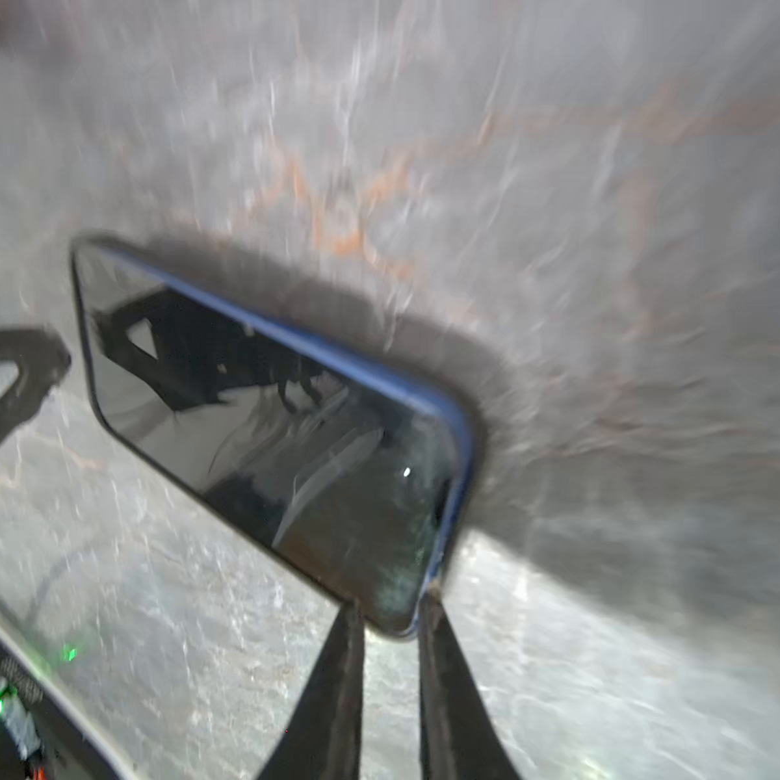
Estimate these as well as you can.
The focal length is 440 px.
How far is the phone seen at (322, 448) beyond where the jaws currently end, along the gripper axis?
4.2 centimeters
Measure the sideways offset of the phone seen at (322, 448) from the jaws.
1.7 centimeters left
